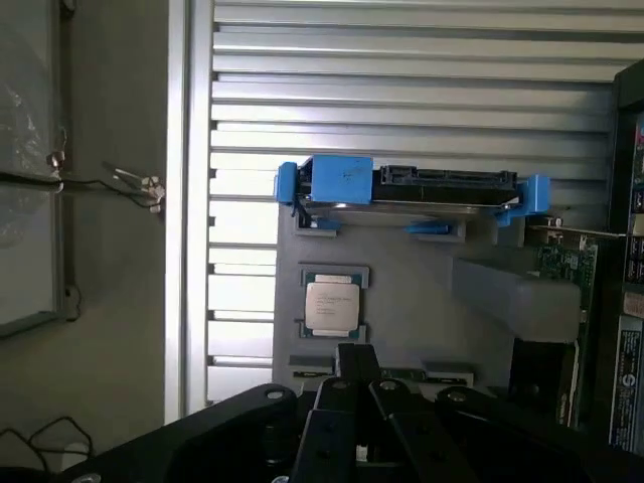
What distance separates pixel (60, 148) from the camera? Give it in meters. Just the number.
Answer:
1.047
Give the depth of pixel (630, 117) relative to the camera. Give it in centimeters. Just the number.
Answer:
30.2
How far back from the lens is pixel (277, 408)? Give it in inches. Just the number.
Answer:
3.9
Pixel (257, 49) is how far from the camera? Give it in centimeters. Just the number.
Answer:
32.7
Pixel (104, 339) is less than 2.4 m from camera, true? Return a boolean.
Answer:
True
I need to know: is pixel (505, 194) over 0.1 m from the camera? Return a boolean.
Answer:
True
